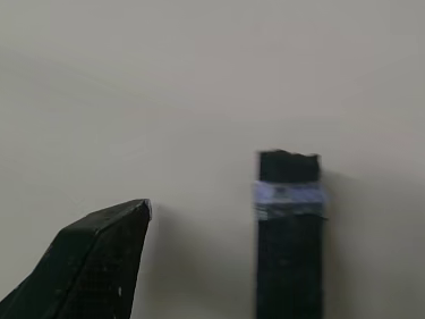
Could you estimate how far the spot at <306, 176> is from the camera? Approximately 9.5 cm.
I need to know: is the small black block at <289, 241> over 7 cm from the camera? yes
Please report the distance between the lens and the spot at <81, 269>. That's 6.9 cm.
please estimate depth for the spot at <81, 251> The depth is 7.2 cm.
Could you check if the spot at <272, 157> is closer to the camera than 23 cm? yes
